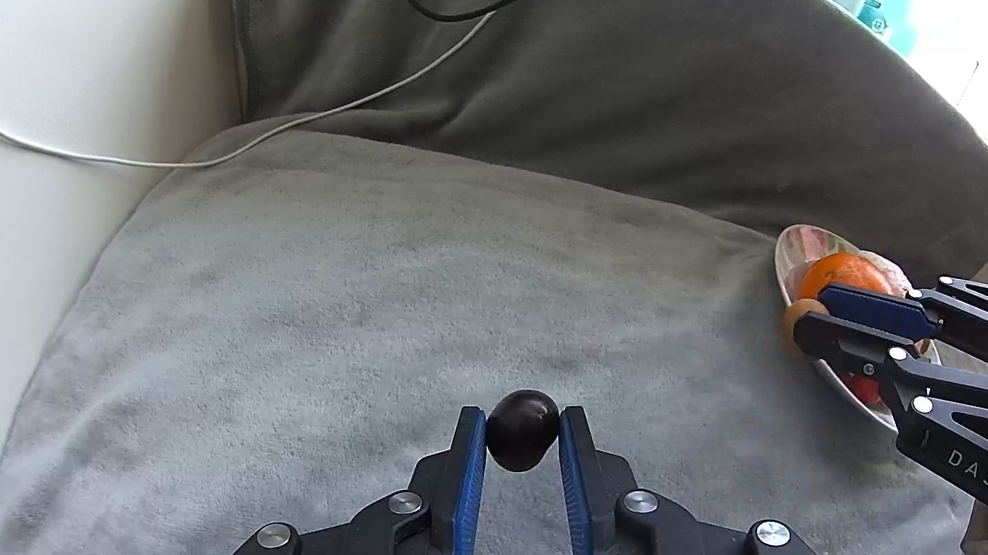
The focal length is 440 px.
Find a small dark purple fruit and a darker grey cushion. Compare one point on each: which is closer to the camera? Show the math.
Small dark purple fruit: at (523, 429), depth ≈ 11.0 cm
Darker grey cushion: at (603, 71), depth ≈ 25.6 cm
Depths: 11.0 < 25.6
Answer: small dark purple fruit
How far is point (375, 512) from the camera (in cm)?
7.3
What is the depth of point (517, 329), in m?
0.196
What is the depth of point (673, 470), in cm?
16.8
